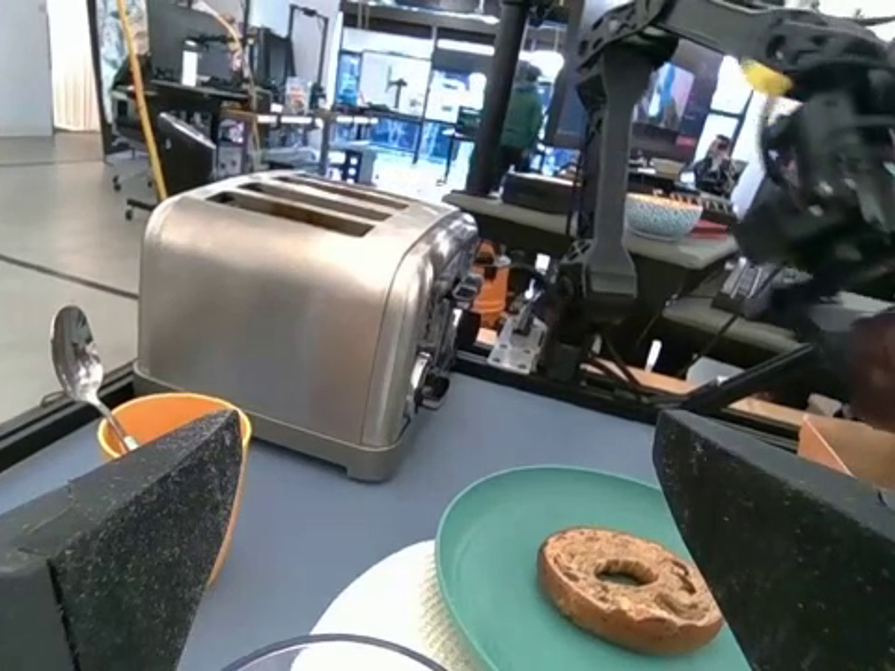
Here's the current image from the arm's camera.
> If you had to move the silver spoon located at (73, 347) by hand to line it up with the gripper, which sideways direction in the image would you move it?
Right.
> Toward which side of the picture must the orange cup located at (157, 412) be pushed to come into line with the gripper?
Right.
